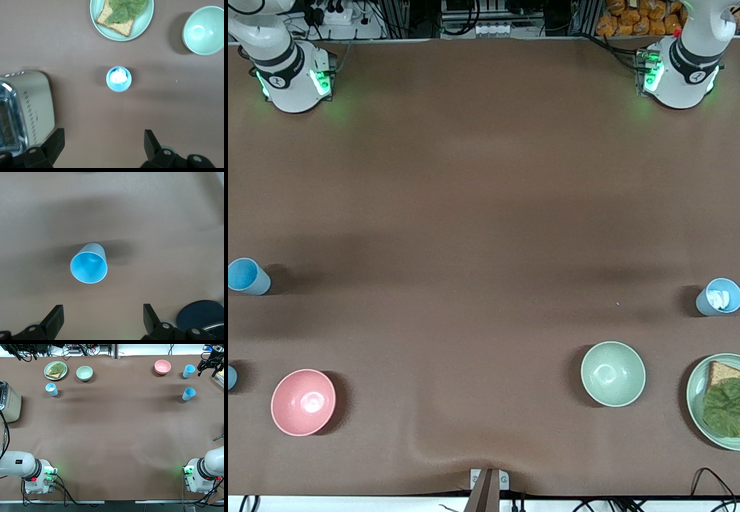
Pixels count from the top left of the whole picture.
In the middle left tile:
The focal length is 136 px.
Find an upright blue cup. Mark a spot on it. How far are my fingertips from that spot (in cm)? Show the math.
Where the fingertips would meet: at (104, 305), depth: about 16.4 cm
Upright blue cup: at (89, 264), depth: about 34.9 cm
Forward = object depth - fingertip depth = 34.9 - 16.4 = 18.5 cm
Right of the fingertips: about -5.0 cm
Down from the fingertips: about -4.0 cm
Straight-line distance = sqrt(forward^2 + right^2 + down^2) = sqrt(18.5^2 + (-5.0)^2 + (-4.0)^2) = 19.6 cm
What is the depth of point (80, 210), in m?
0.31
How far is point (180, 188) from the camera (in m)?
0.29
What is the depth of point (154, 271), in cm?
38.0
